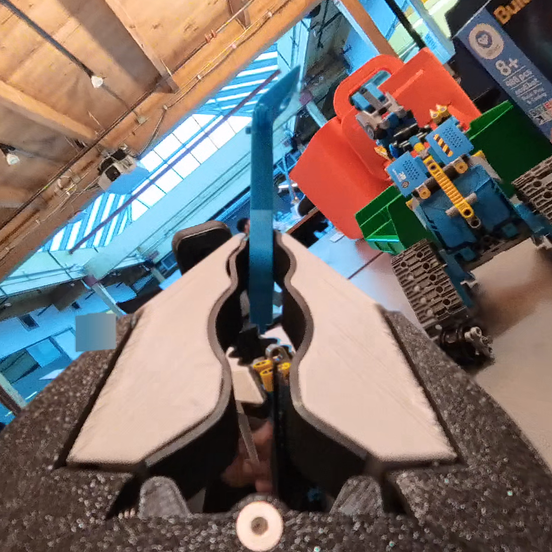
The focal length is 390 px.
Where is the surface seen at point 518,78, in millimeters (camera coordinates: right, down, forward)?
(291, -238, 483)

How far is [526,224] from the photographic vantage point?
31.3 centimetres

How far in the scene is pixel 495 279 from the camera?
394mm

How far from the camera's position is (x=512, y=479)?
0.062m

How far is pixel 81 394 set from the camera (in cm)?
7.3

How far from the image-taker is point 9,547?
0.052m

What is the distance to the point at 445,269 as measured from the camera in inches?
13.25

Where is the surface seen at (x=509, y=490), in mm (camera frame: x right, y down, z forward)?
(35, 33, 60)

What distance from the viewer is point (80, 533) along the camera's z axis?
0.050 m

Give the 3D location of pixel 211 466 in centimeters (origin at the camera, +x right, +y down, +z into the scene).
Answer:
(-1.2, 3.6, 7.3)

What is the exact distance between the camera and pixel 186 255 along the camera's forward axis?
286 mm

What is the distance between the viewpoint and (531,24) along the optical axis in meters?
0.422
